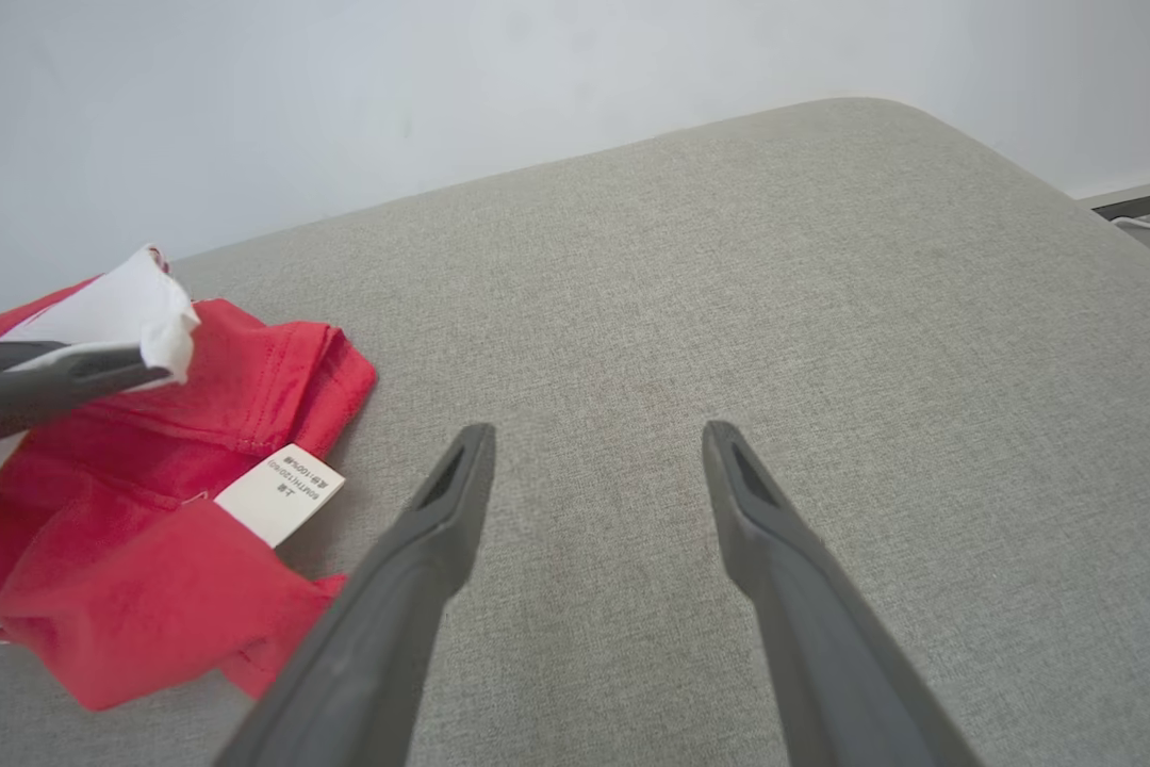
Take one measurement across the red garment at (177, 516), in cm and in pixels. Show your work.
Physical size ≈ 14.9 cm
Opposite edges: (58, 679), (319, 324)
Size in pixels = √((319 - 58)² + (679 - 324)²) = 441 px
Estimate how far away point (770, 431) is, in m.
0.203
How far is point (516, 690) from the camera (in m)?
0.161
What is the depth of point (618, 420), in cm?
21.3
